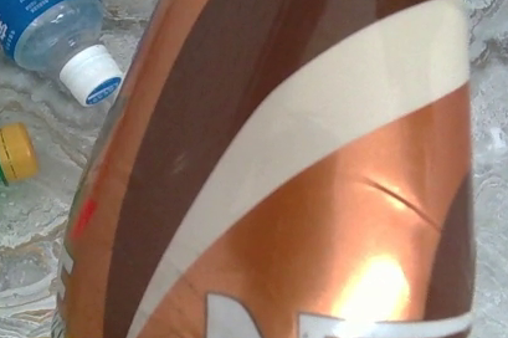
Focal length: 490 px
- From the camera's view, to reach the brown bottle at (267, 295), which way must the white cap at (91, 75) travel horizontally?
- Right
- From the camera's point of view, does the brown bottle at (267, 295) need to move closer or farther to get to the white cap at (91, 75)?
- Farther
- Toward the white cap at (91, 75) in the image: is the brown bottle at (267, 295) moved up or down?
- Up
- Given a 2 in finger opening, is the white cap at (91, 75) narrow enough? Write 1 for yes and 0 for no.
- 1
